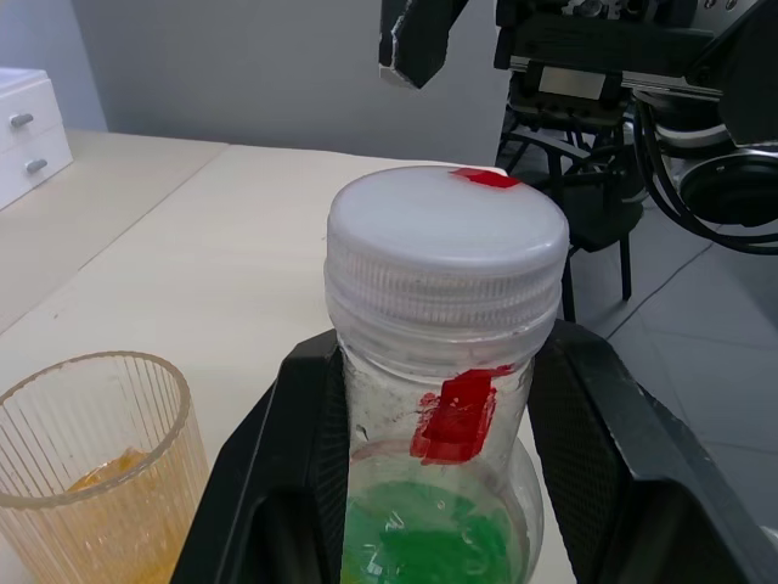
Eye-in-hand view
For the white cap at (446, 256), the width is 1.3 inches.
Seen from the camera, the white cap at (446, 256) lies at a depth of 2.3 inches.
